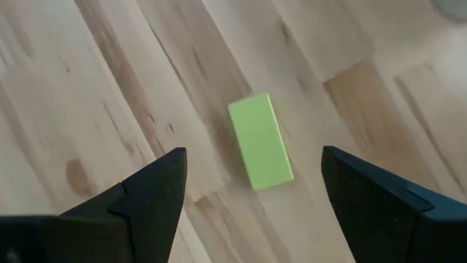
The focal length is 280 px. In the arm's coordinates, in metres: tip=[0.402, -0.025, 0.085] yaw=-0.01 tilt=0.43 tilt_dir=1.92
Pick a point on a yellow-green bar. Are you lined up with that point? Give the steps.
Yellow-green bar: pixel (260, 143)
Spot straight below the gripper: (265, 143)
Error right in the picture ≈ -0.003 m
Error up in the picture ≈ 0.000 m
Picture right, in the arm's axes = (cos(yaw), sin(yaw)) = (cos(-0.01), sin(-0.01)) = (1.000, -0.010)
Picture up, in the arm's axes = (-sin(yaw), cos(yaw)) = (0.010, 1.000)
Move = error right × picture right + error up × picture up = -0.003 × (1.000, -0.010) + 0.000 × (0.010, 1.000) = (-0.003, 0.000) m
New position = tip + move = (0.402, -0.025) + (-0.003, 0.000) = (0.399, -0.025) m
Distance to move = √((-0.003)² + 0.000²) = 0.003 m
Lined up (within 0.02 m)? 0.003 < 0.02, so yes
